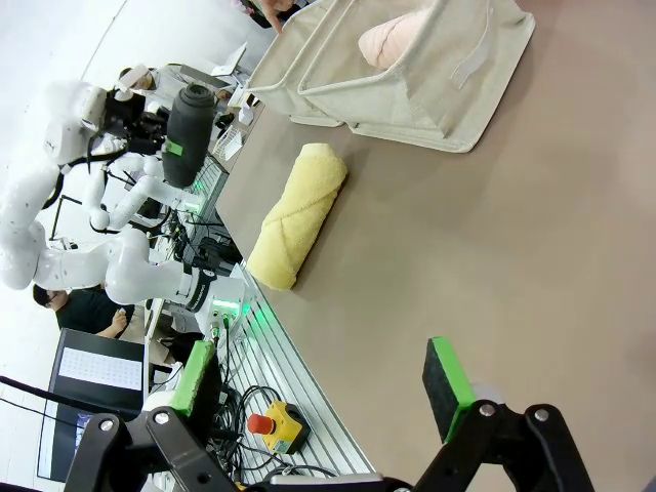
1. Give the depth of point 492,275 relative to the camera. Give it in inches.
Its depth is about 12.0 in.
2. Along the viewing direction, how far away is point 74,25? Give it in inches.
About 128.6 in.
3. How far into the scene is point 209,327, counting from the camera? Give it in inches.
Looks like 39.5 in.
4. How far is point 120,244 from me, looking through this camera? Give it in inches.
The depth is 33.8 in.
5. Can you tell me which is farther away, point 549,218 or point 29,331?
Point 29,331, by depth.
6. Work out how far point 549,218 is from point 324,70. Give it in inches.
Somewhere around 16.3 in.
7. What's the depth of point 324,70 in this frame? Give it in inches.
Somewhere near 21.1 in.
